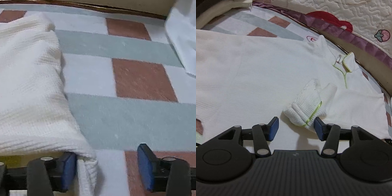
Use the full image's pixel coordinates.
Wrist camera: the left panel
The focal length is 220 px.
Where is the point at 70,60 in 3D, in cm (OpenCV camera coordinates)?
(-3.5, -4.7, 27.5)

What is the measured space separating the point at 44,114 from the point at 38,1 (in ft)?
1.031

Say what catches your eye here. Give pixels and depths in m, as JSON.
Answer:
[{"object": "checked blanket", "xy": [142, 78], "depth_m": 0.271}]

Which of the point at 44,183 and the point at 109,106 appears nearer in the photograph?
the point at 44,183

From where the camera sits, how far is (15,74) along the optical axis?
0.691 feet

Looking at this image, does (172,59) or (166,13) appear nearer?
(172,59)

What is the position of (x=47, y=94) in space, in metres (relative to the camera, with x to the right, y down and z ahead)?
(-0.044, -0.003, 0.192)

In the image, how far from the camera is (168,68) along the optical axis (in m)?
0.296

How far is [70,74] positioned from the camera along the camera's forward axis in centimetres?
25.6

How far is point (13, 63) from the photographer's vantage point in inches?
8.74

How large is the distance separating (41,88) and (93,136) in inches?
2.47

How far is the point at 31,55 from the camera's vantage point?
23.1cm

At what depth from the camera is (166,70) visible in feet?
0.958

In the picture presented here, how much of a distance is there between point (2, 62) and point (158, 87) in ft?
0.594

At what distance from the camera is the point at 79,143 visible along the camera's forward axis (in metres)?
0.138

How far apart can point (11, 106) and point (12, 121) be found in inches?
0.95

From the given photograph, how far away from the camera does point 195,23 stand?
14.94 inches

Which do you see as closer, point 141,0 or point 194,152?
point 194,152
